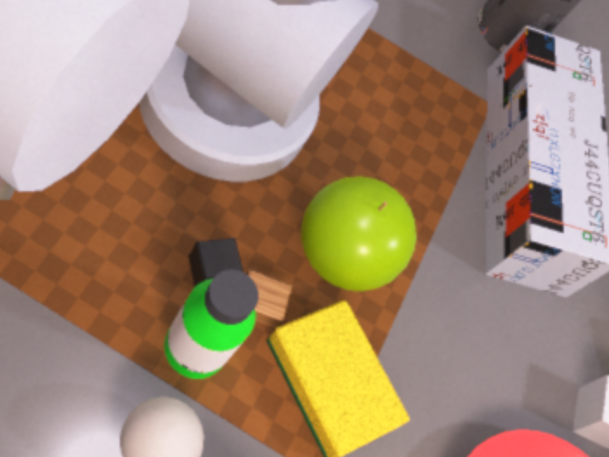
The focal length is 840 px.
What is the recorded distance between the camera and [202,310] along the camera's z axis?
0.502 metres

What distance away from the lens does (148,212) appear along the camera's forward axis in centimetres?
61.1

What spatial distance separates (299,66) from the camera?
53.1 cm

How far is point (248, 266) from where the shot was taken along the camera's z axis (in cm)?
61.9

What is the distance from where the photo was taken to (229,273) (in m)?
0.499

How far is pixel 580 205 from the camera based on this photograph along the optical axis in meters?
0.664

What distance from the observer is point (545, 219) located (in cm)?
64.6

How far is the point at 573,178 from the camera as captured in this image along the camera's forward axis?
2.215ft

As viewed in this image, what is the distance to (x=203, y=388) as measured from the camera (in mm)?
568
